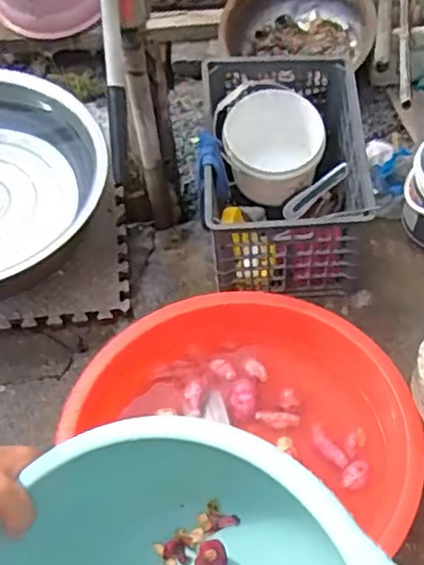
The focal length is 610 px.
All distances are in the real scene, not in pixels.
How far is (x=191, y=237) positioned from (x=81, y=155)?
0.301 metres

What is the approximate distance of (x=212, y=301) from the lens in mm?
1291

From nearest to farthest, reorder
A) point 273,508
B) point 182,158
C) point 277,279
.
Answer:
point 273,508 < point 277,279 < point 182,158

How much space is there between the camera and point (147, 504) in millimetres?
523

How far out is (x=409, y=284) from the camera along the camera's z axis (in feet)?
4.914

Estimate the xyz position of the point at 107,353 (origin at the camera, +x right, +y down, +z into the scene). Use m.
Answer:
(-0.205, 0.147, 1.261)

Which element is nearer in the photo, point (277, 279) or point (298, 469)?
point (298, 469)

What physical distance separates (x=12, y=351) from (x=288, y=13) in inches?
43.14

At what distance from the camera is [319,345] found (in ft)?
4.283

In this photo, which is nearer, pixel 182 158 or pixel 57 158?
pixel 57 158

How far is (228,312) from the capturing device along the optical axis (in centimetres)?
130.2

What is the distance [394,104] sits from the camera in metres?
1.709

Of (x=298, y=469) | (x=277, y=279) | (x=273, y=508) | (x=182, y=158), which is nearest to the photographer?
(x=298, y=469)

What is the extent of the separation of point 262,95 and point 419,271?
547 millimetres

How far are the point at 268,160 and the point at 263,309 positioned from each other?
18.85 inches

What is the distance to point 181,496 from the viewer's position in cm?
52.0

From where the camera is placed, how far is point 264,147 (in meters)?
1.596

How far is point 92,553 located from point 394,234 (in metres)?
1.263

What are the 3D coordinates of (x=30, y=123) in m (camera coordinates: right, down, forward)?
(-0.381, -0.327, 1.498)

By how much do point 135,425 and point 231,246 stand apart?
89.6 centimetres

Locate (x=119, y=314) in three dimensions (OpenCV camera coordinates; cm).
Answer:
(-20.3, 8.0, 143.3)

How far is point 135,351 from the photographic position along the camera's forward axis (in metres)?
1.288
